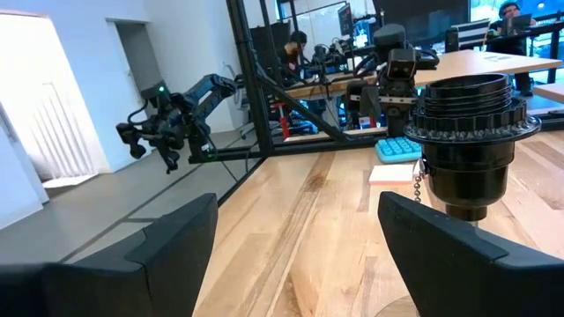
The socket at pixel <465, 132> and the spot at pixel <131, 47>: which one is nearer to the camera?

The socket at pixel <465, 132>

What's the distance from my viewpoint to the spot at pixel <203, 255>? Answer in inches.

4 inches

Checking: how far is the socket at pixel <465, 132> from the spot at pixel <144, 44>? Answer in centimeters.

538 centimeters

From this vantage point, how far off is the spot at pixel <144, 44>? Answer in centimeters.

464 centimeters

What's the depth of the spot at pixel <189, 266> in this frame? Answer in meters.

0.08 meters

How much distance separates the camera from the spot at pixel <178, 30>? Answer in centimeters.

445 centimeters

